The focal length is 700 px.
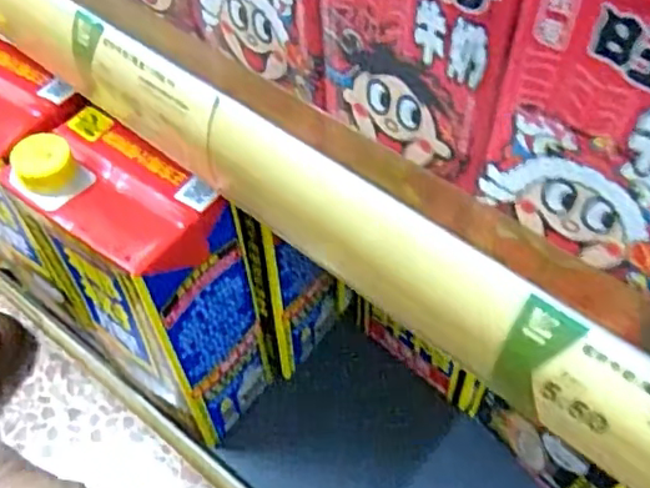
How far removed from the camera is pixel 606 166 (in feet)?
0.46

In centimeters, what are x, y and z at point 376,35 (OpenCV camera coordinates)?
(1.2, -4.7, 16.0)

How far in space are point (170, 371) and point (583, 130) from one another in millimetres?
273

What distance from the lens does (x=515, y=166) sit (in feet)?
0.51

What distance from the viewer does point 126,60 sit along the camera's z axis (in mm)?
232

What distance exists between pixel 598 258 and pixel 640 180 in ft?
0.09

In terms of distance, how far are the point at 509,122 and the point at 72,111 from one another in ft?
0.81

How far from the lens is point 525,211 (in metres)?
0.16

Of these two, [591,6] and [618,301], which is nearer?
[591,6]

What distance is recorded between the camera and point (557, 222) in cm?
15.7

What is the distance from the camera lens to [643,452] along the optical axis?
0.17 metres

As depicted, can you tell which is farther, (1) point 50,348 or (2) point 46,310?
(1) point 50,348

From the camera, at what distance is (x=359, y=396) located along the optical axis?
0.46 m

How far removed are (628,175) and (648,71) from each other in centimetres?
2.3

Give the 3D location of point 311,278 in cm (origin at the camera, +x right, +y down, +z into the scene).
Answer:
(-0.8, 2.0, 40.0)

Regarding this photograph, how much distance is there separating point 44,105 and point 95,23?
0.11 meters

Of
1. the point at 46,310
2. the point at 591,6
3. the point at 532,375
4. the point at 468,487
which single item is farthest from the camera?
the point at 46,310

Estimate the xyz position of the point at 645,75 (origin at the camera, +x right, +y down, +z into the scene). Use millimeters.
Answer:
(55, -29, 121)

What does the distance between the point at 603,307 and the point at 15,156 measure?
24.0 cm

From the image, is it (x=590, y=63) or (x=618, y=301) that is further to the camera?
(x=618, y=301)

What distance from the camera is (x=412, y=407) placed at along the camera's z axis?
45.1cm

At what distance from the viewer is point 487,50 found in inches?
5.51

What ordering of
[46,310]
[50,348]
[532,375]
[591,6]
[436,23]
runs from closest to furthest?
[591,6]
[436,23]
[532,375]
[46,310]
[50,348]
